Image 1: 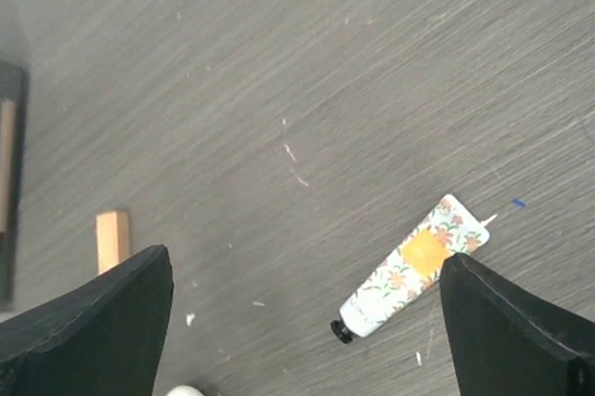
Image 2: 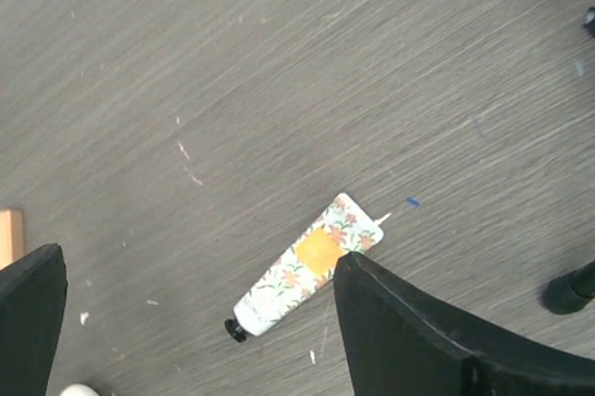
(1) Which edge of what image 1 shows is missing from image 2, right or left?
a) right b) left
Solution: b
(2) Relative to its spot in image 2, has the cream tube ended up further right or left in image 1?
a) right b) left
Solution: a
